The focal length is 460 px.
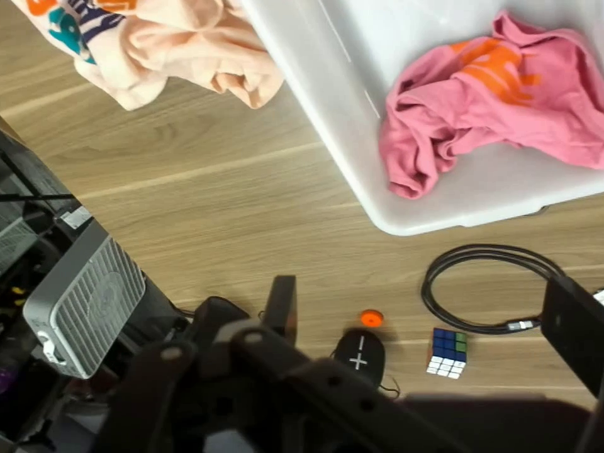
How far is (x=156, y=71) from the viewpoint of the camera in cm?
52.0

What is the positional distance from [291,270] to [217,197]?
18.3 cm

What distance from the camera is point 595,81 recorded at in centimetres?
38.8

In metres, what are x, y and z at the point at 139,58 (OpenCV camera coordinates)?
(-0.166, -0.172, 0.487)

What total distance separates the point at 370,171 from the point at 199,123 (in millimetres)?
253

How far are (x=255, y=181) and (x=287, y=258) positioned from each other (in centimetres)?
16.2

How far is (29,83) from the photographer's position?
0.660 meters

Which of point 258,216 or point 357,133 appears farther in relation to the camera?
point 258,216

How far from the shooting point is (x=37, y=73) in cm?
64.5

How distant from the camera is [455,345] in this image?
77.1 cm

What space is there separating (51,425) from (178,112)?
2.126 m

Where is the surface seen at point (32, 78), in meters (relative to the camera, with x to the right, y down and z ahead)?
(-0.362, -0.199, 0.653)

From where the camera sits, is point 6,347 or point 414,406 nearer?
point 414,406

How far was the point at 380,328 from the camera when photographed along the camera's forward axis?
33.45 inches

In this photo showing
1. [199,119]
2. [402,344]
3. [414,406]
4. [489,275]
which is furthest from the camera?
[402,344]

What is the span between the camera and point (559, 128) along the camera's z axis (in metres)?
0.415

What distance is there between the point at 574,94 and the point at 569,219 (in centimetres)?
21.7

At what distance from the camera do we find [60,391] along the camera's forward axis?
2537mm

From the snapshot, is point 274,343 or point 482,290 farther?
point 482,290

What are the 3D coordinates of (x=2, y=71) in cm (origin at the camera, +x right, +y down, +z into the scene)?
(-40.4, -21.0, 65.8)

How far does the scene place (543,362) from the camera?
0.795 metres

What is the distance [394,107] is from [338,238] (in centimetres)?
29.3

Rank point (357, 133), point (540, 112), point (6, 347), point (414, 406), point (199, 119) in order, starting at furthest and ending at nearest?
point (6, 347), point (199, 119), point (357, 133), point (540, 112), point (414, 406)
